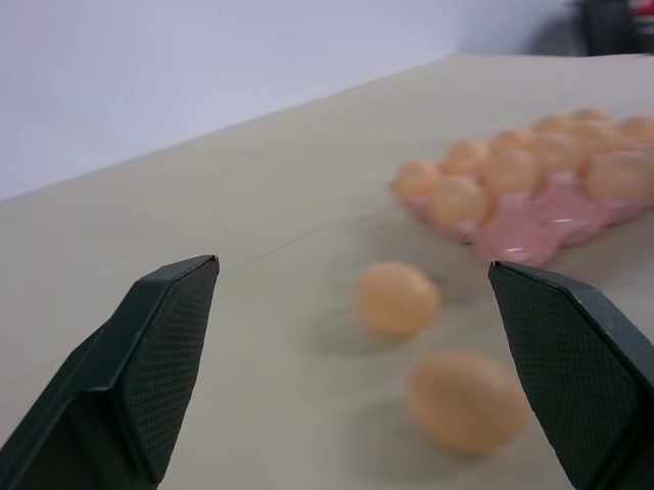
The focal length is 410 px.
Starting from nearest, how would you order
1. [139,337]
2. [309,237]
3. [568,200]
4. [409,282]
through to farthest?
1. [139,337]
2. [409,282]
3. [568,200]
4. [309,237]

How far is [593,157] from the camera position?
10.92 inches

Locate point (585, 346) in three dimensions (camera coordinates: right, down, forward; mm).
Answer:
(43, 17, 67)

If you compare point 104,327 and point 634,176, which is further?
point 634,176

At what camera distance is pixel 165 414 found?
0.069m

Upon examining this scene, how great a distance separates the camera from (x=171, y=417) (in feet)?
0.235

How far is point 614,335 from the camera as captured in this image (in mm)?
63

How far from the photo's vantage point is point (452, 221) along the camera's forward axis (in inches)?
10.65

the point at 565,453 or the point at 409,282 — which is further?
the point at 409,282

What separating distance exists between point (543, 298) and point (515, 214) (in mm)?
192

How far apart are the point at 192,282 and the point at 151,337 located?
0.067 feet

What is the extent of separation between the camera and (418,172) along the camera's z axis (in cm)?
30.6

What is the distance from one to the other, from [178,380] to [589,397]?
0.071m

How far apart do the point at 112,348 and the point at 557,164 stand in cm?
29.4

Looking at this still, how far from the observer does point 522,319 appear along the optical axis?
3.42 inches

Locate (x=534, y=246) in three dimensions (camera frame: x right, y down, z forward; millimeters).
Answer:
(125, 0, 240)

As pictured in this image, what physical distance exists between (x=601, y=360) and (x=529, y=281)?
0.94 inches

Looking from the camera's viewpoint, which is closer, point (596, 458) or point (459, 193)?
point (596, 458)

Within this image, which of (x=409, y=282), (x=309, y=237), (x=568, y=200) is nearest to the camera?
(x=409, y=282)

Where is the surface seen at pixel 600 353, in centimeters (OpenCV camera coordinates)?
(4.3, 1.7, 6.3)

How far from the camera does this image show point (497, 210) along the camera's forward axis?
0.861 ft

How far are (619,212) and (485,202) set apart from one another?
85 millimetres

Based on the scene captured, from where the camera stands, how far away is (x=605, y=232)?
0.276 meters
